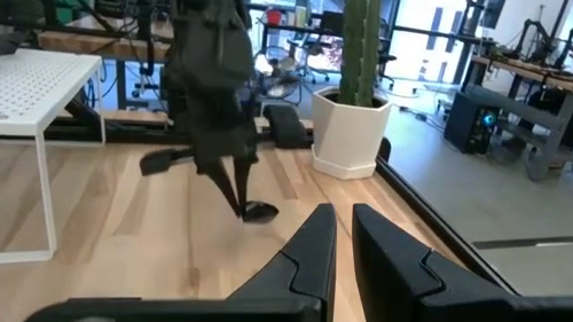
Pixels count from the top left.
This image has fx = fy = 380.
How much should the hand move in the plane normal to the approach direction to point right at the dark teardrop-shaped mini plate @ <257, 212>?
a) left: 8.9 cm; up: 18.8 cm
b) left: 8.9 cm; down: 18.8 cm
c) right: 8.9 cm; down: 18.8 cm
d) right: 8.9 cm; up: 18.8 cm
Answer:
b
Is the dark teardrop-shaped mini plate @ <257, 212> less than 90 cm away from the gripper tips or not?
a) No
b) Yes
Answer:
b
